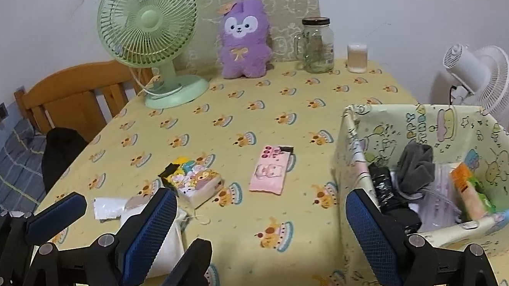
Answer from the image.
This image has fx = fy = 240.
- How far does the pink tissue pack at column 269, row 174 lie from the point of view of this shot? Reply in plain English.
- It's roughly 11.4 inches from the lens.
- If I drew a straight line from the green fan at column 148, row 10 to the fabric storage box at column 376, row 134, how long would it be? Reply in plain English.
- I get 16.9 inches.
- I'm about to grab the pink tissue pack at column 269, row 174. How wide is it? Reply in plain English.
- My estimate is 1.6 inches.
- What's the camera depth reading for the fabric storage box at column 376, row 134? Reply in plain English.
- 9.1 inches.
